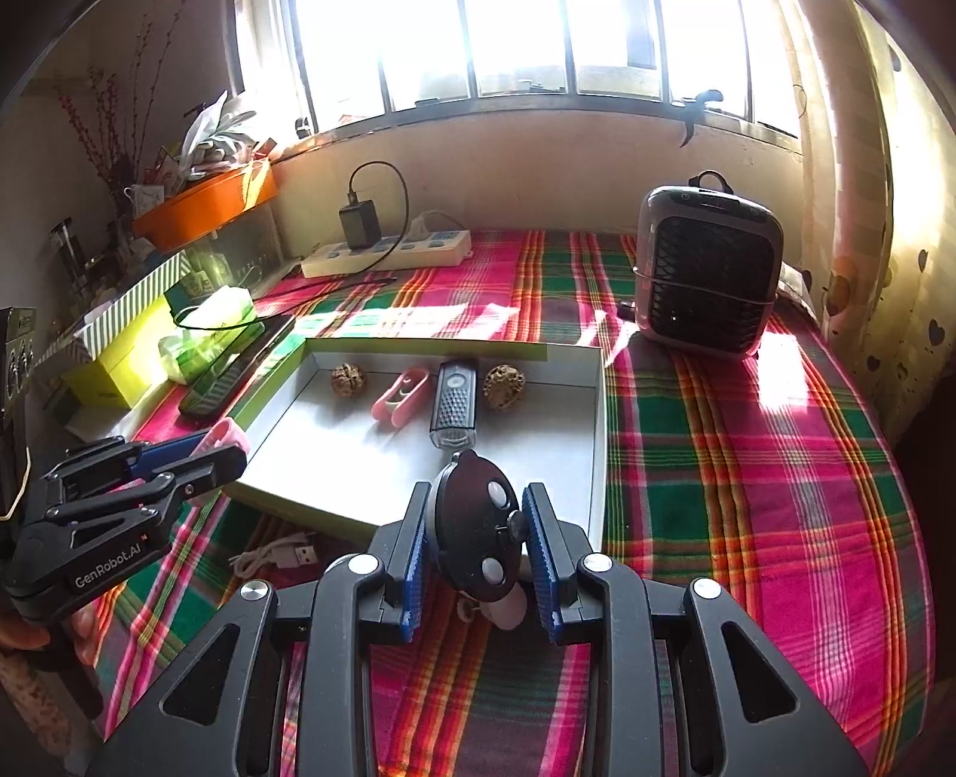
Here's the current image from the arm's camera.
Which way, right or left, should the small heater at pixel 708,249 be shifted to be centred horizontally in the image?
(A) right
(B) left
B

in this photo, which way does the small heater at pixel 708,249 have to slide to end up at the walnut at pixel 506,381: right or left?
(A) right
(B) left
B

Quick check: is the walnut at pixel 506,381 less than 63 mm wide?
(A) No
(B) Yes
B

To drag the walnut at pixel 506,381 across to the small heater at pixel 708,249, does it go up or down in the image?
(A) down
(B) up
B

